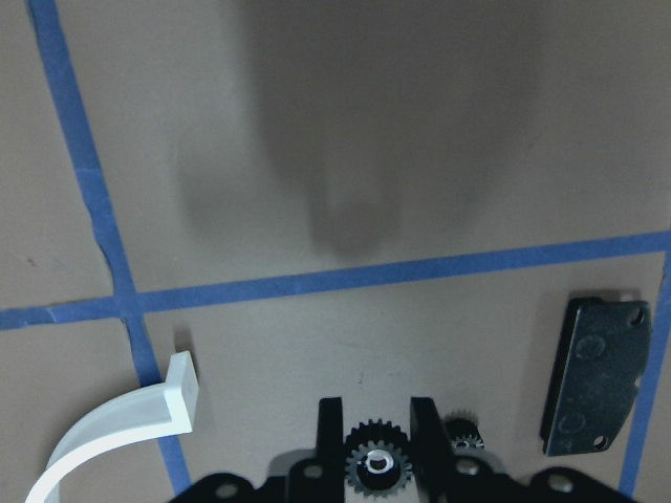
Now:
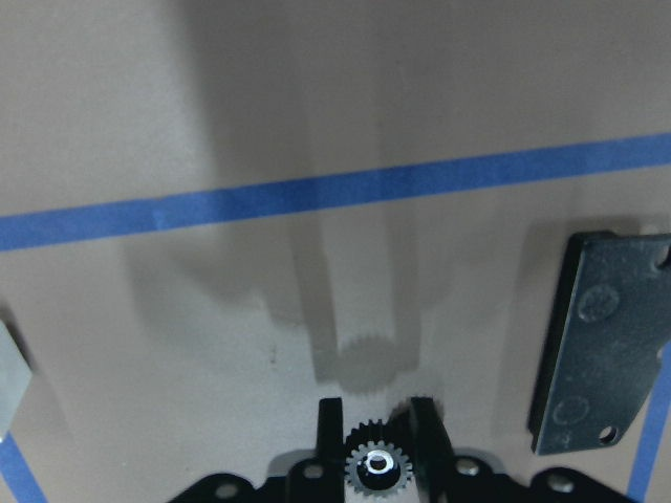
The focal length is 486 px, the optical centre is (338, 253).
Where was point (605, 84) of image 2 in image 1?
[592, 204]
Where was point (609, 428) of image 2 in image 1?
[601, 437]
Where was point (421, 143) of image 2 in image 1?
[470, 241]
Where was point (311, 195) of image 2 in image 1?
[396, 273]
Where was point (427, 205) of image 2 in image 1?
[472, 280]
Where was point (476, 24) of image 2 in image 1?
[508, 171]
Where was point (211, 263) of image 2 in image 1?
[327, 315]
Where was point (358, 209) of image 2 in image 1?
[426, 281]
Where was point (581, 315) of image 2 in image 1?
[578, 355]
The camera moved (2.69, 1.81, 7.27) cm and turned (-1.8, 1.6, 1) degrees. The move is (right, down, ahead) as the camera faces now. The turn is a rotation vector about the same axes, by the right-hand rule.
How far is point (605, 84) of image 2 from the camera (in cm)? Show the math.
Match in image 1: (592, 204)
Lens distortion: small
Corrected for the turn = (592, 204) rotated by (1.8, -1.6, -1) degrees = (575, 185)
Parallax in y = 185 − 84 = 101 px
Pixels from centre = 185 − 253 = -68 px
Depth = (focal length × move down − pixels from centre × move ahead) ÷ parallax = (486 × 1.81 − (-68) × 7.27) ÷ 101 = (879.66 − (-494.36)) ÷ 101 = 1374.02 ÷ 101 = 13.6 cm
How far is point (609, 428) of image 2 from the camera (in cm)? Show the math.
Match in image 1: (601, 437)
Lens distortion: small
Corrected for the turn = (601, 437) rotated by (1.8, -1.6, -1) degrees = (584, 413)
Parallax in x = 584 − 609 = -25 px
Pixels from centre = 584 − 338 = 246 px
Depth = (focal length × move right − pixels from centre × move ahead) ÷ parallax = (486 × 2.69 − 246 × 7.27) ÷ (-25) = (1307.34 − 1788.42) ÷ (-25) = -481.08 ÷ (-25) = 19.2 cm
